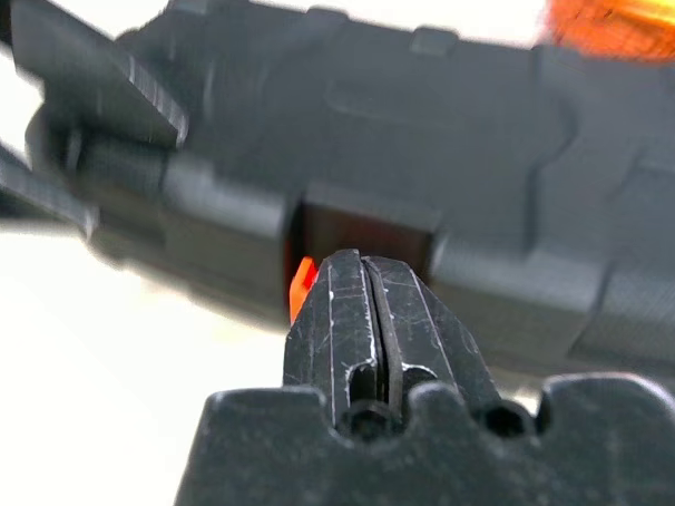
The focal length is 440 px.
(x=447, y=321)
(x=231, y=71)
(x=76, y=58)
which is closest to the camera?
(x=447, y=321)

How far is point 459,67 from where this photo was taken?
0.534 feet

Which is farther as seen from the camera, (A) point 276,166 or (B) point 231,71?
(B) point 231,71

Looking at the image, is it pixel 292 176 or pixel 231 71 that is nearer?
pixel 292 176

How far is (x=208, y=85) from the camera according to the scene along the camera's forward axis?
0.149m

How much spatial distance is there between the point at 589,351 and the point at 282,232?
0.084 metres

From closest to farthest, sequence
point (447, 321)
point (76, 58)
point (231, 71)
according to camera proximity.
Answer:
point (447, 321), point (76, 58), point (231, 71)

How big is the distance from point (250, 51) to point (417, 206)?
94 mm

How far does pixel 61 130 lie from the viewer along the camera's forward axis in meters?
0.134

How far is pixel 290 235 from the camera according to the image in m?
0.115

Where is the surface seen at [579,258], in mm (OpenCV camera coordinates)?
(60, 1, 109)

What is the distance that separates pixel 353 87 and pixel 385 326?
0.108 metres

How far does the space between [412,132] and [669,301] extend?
0.267ft

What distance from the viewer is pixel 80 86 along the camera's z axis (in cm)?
12.1

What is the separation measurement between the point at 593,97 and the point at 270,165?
112 mm

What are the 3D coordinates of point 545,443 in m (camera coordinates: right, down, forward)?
(0.023, 0.021, 0.049)

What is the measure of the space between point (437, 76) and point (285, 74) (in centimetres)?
5.4

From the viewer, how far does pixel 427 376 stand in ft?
0.202

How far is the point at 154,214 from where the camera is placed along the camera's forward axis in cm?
12.8

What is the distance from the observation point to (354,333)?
6.7 centimetres

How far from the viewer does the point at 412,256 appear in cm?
11.5

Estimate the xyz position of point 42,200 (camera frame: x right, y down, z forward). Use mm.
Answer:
(-72, -13, 106)

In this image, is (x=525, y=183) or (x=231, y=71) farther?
(x=231, y=71)
